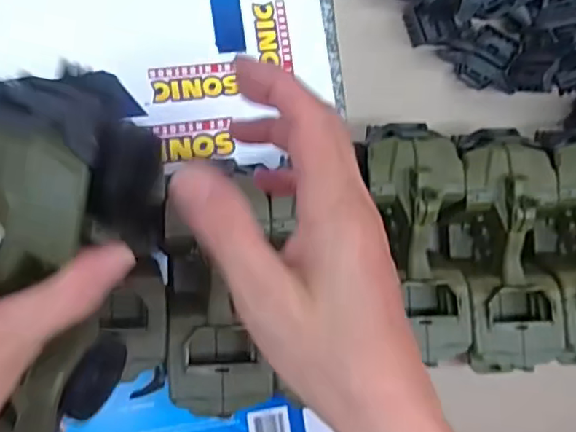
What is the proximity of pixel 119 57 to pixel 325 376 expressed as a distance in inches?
13.99

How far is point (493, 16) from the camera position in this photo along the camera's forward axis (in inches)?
21.02

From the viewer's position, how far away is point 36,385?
0.251 metres

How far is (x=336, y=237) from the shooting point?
0.213 meters

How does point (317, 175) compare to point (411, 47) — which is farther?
point (411, 47)

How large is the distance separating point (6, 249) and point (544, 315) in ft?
1.402

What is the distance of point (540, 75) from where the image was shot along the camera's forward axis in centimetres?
54.3

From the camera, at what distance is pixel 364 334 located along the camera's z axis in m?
0.215

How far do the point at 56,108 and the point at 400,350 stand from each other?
158mm

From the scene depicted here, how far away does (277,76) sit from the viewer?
223 mm

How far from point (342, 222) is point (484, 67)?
0.395 meters

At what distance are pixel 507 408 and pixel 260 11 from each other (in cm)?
85.6

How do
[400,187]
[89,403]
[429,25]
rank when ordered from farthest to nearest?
[429,25]
[400,187]
[89,403]

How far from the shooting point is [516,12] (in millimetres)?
535

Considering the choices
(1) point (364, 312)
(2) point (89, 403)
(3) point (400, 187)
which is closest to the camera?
(1) point (364, 312)

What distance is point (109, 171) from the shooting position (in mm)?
230

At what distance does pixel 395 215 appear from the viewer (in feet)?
1.601

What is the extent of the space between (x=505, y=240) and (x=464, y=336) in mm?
82

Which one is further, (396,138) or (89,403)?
(396,138)

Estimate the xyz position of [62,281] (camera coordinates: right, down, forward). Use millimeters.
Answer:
(-85, 25, 214)

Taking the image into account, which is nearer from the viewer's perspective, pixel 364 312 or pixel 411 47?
pixel 364 312

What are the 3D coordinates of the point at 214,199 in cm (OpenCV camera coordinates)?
(-2.7, -0.6, 21.2)

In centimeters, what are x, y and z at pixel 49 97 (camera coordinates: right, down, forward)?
(-9.4, -4.7, 21.8)
